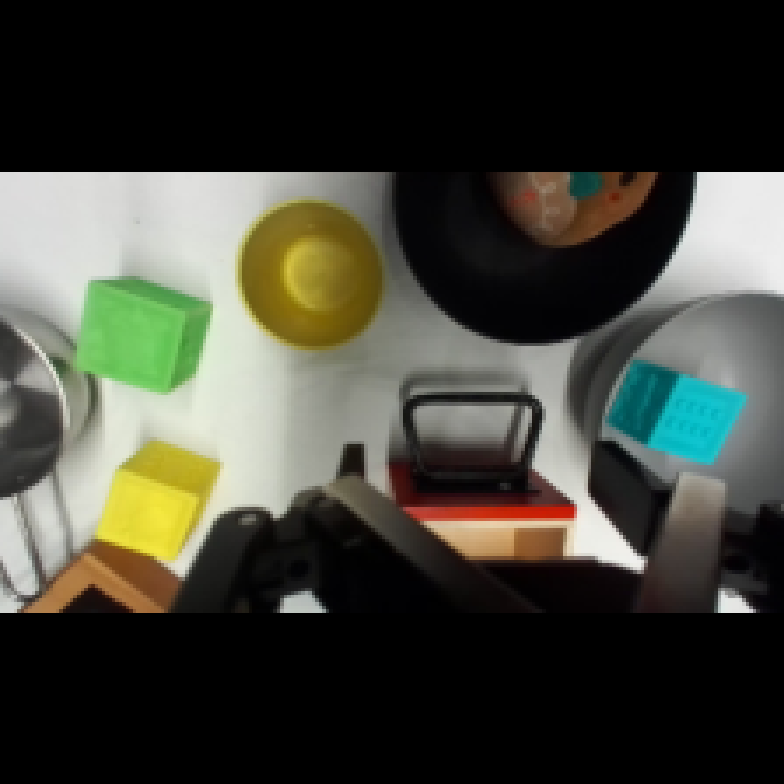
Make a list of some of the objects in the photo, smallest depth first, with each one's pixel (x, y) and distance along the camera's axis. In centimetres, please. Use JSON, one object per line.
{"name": "green block", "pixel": [138, 334], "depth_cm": 26.2}
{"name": "brown plush toy", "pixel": [554, 208], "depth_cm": 26.3}
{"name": "yellow block", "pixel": [159, 498], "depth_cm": 29.0}
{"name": "cyan block", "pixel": [663, 411], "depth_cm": 30.1}
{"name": "yellow bowl", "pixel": [309, 274], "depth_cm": 30.5}
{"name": "black pan", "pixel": [463, 250], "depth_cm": 31.0}
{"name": "stainless steel pot", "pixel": [43, 400], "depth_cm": 31.8}
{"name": "brown wooden box", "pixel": [134, 582], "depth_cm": 32.8}
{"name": "gray bowl", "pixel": [729, 337], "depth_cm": 33.9}

